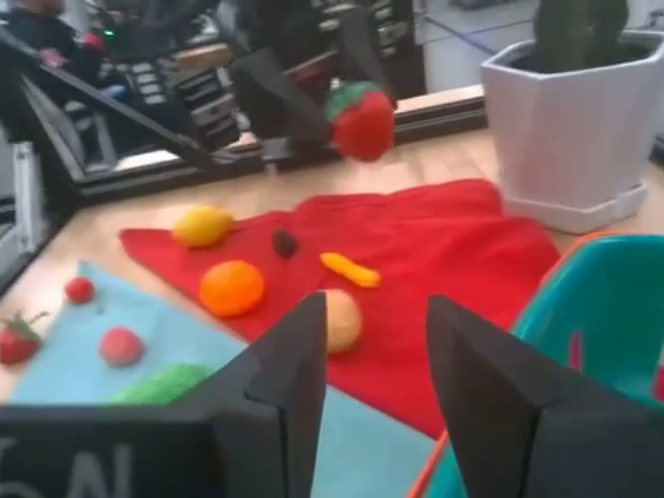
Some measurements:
Q: For a robot that picked up the red berry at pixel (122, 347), which way would it carry it to reach the red-and-green strawberry at pixel (17, 339), left or right in the frame?
A: left
Q: Would a 0.1m advance of the gripper push its fingertips past the spot where they're even with the red berry? (Y/N)
A: N
